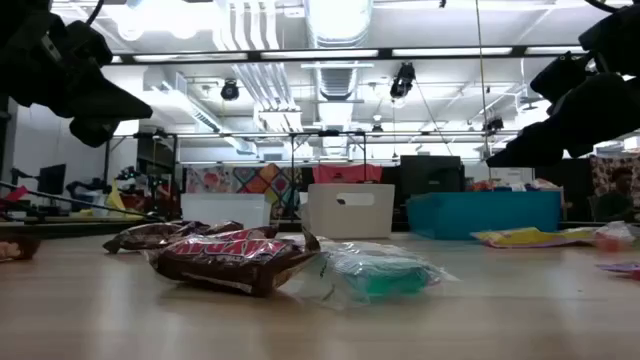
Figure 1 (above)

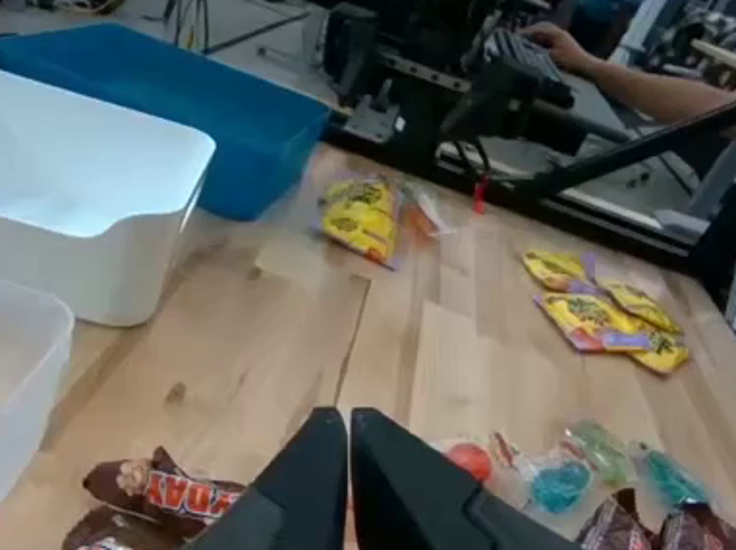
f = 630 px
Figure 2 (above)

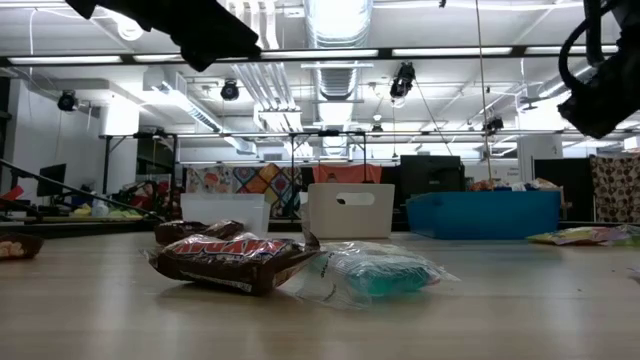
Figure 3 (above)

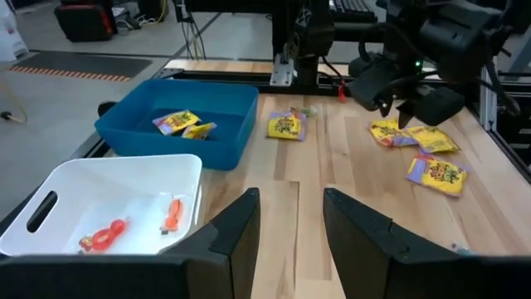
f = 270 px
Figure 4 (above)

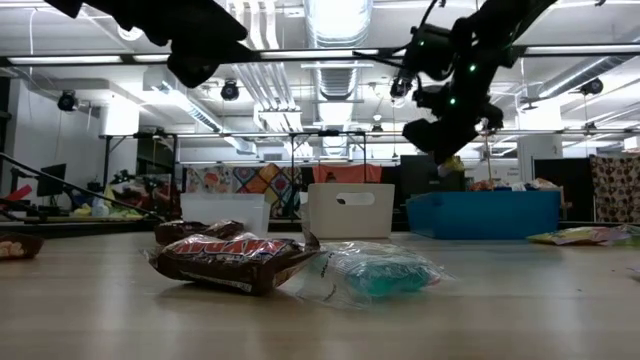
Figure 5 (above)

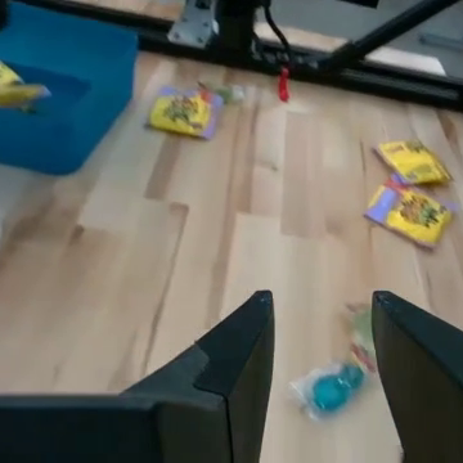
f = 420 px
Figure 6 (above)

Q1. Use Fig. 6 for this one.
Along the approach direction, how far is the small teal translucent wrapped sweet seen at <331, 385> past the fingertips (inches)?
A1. 5.5 inches.

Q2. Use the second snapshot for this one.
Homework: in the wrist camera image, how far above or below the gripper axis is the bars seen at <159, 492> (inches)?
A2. Down by 3.8 inches.

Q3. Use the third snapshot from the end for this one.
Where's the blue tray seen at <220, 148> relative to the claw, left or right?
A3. Left.

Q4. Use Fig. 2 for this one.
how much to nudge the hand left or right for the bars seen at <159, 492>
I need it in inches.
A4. Left by 2.5 inches.

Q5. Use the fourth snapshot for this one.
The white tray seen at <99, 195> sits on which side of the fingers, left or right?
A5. Left.

